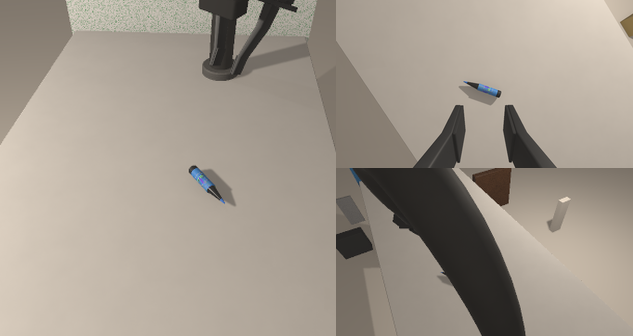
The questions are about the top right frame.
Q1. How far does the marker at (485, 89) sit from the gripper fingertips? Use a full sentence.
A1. Right now, the marker at (485, 89) is 21.3 centimetres from the gripper tips.

